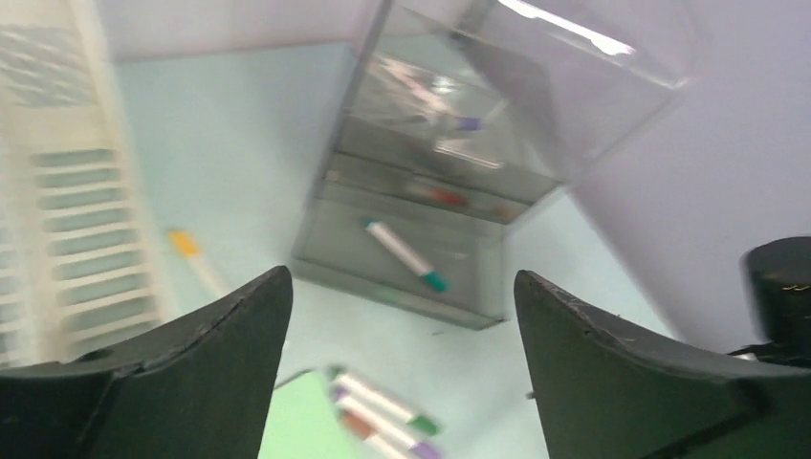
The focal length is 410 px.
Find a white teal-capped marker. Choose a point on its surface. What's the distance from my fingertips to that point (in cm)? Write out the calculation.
Where the fingertips would meet: pixel (403, 280), depth: about 14.9 cm
White teal-capped marker: pixel (379, 229), depth: about 49.5 cm
Forward = object depth - fingertip depth = 49.5 - 14.9 = 34.6 cm
Right of the fingertips: about -3.3 cm
Down from the fingertips: about -2.0 cm
Total distance = sqrt(forward^2 + right^2 + down^2) = sqrt(34.6^2 + (-3.3)^2 + (-2.0)^2) = 34.8 cm
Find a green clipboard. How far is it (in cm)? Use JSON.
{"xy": [305, 432], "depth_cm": 36.9}
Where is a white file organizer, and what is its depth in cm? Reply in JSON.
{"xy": [94, 303], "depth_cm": 34.6}
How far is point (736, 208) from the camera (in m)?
0.558
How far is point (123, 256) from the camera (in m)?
0.372
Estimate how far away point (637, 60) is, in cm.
31.0
